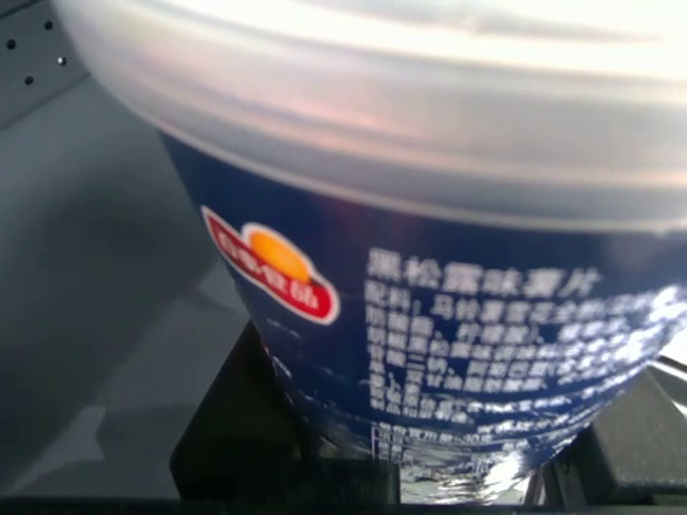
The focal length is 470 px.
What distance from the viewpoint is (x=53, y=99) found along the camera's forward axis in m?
0.306

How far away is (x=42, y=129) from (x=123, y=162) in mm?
54

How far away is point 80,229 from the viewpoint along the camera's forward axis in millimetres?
257

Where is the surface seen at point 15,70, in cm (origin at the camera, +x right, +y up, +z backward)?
(-18.9, 10.8, -28.6)

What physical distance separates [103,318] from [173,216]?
67 millimetres

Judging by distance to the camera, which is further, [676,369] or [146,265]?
[676,369]

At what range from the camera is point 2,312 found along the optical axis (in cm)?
23.0

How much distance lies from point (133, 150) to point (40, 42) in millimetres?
84

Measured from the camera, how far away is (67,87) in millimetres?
312

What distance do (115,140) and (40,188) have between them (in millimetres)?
50

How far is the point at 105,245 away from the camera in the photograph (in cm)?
25.5

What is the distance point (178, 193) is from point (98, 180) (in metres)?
0.043

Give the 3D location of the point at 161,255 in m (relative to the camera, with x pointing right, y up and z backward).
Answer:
(-0.097, 0.001, -0.258)

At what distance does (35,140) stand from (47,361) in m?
0.138

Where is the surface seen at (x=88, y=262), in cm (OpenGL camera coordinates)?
(-13.0, -0.3, -24.9)

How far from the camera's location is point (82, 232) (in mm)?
256

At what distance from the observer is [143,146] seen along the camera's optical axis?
294mm

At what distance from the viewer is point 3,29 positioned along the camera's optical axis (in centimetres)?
27.4

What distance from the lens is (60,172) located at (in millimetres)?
274
